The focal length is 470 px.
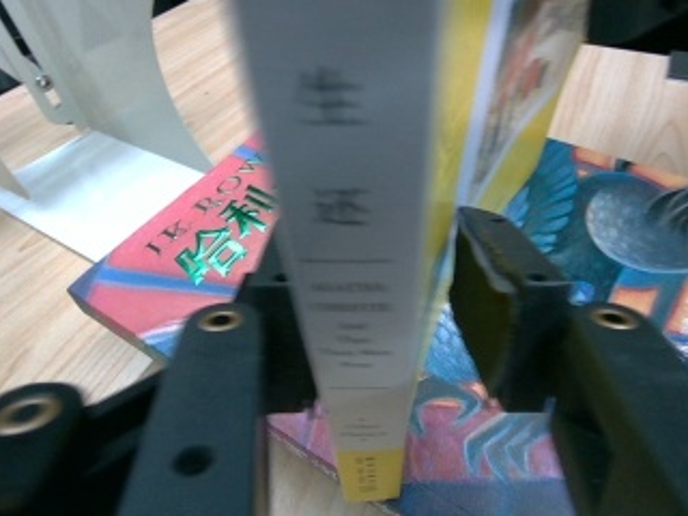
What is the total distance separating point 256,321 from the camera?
7.3 centimetres

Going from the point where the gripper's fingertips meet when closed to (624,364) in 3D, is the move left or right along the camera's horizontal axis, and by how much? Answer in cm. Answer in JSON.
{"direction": "right", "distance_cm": 2.5}

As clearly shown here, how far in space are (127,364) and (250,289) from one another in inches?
6.00

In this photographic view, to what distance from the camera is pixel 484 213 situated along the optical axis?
10.0 centimetres

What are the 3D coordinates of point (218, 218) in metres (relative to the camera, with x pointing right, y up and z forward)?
(-0.050, 0.016, 0.189)

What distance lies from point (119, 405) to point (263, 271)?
30 millimetres

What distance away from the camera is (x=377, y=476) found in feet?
0.326

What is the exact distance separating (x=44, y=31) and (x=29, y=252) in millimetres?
136

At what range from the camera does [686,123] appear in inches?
11.77

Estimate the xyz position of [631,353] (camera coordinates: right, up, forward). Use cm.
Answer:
(4.0, -1.3, 6.4)

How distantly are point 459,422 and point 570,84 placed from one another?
306 millimetres

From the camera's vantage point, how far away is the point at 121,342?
0.699 feet

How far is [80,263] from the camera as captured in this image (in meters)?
0.249

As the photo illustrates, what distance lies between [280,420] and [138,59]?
0.212 m

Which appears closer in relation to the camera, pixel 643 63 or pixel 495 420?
pixel 495 420

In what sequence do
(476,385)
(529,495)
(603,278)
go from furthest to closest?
(603,278) → (476,385) → (529,495)

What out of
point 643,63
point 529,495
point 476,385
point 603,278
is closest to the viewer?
point 529,495

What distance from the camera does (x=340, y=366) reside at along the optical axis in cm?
6.8

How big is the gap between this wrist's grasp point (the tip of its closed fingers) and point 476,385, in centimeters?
5.0

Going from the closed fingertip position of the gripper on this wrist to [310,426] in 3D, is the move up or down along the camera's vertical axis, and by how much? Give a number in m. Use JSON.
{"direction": "down", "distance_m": 0.046}

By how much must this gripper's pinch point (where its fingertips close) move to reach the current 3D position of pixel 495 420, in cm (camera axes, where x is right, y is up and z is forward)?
(2.9, -4.3, 1.7)

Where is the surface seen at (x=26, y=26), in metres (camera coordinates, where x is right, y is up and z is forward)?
(-0.190, 0.139, 0.283)

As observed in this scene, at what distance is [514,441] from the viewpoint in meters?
0.124

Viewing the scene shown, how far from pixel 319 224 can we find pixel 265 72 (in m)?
0.017

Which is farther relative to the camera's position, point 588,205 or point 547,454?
point 588,205

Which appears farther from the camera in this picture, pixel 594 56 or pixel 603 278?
pixel 594 56

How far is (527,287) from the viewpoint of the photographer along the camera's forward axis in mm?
72
